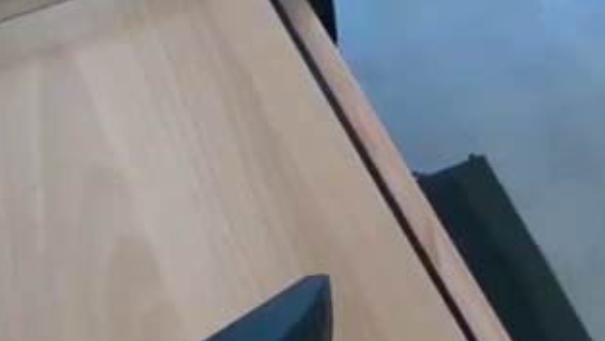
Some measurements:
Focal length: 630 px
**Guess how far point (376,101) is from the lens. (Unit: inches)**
61.8 in

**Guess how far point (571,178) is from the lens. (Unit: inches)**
55.4 in

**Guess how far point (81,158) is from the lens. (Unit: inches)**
14.2 in

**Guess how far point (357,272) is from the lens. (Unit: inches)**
12.3 in

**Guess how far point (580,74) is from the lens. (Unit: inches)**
61.2 in

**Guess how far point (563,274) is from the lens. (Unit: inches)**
51.0 in

